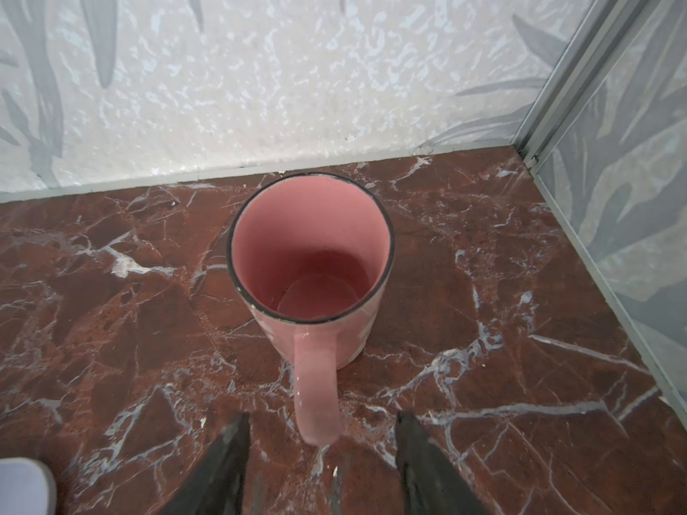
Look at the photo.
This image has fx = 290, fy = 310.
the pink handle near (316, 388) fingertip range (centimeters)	3
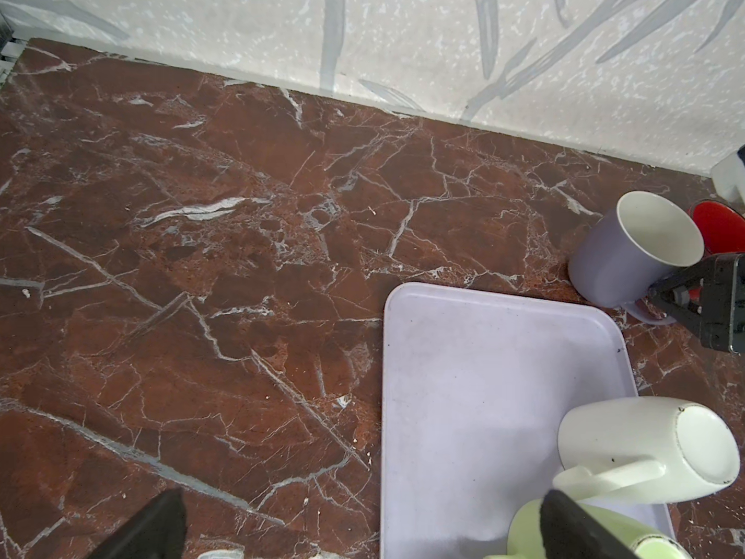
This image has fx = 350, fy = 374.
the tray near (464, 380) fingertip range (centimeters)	27
